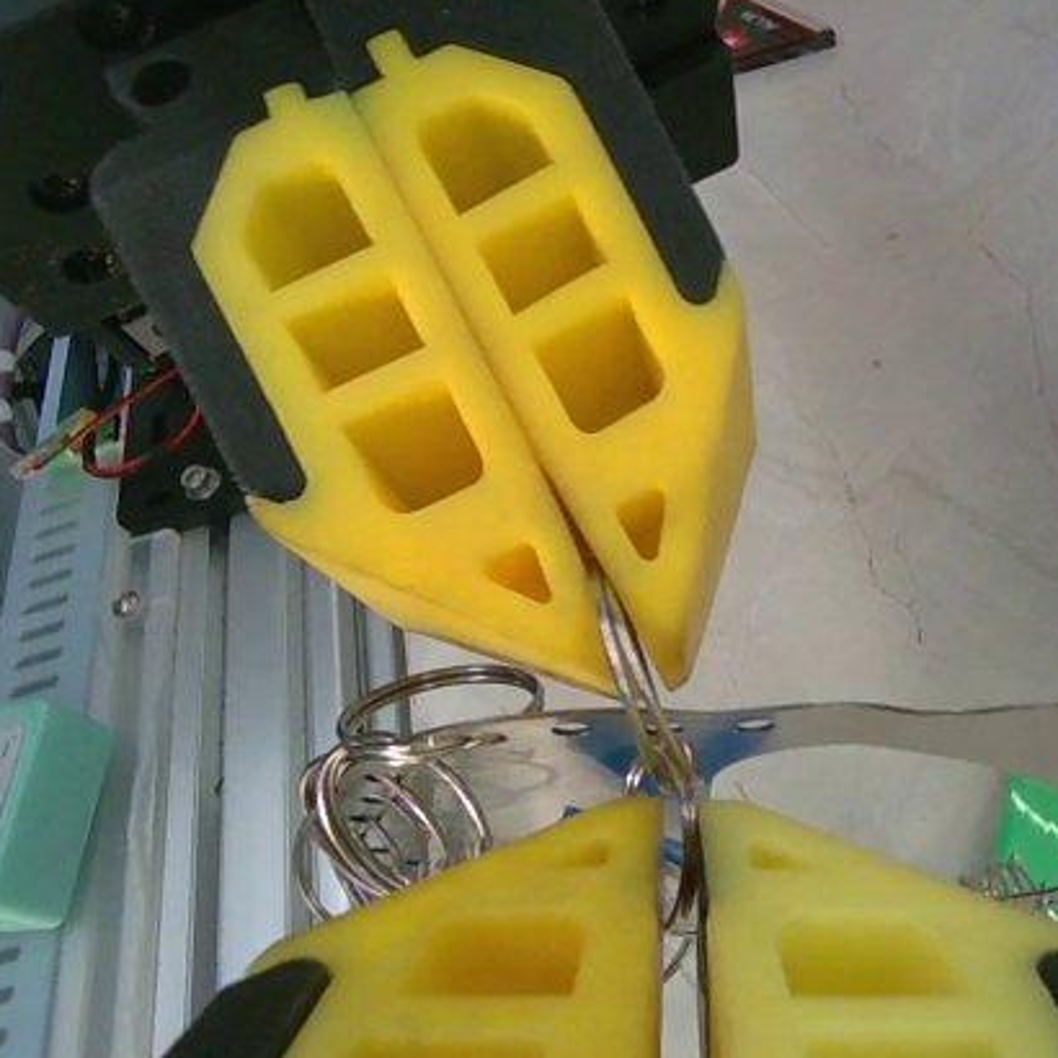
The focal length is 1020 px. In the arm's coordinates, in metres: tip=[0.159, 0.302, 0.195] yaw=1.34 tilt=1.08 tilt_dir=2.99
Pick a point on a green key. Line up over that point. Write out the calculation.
Green key: at (1046, 824)
Where the gripper would land: (806, 1050)
Offset right in the image ≈ 0.065 m
Offset up in the image ≈ 0.048 m
Image right, in the arm's axes = (cos(yaw), sin(yaw)) = (cos(1.34), sin(1.34)) = (0.229, 0.973)
Image up, in the arm's axes = (-sin(yaw), cos(yaw)) = (-0.973, 0.229)
Move = offset right × image right + offset up × image up = 0.065 × (0.229, 0.973) + 0.048 × (-0.973, 0.229) = (-0.032, 0.074) m
Target = tip + move = (0.159, 0.302) + (-0.032, 0.074) = (0.127, 0.376) m
Length of the move = √((-0.032)² + 0.074²) = 0.081 m
Already lined up (within 0.02 m)? 0.081 ≥ 0.02, so no
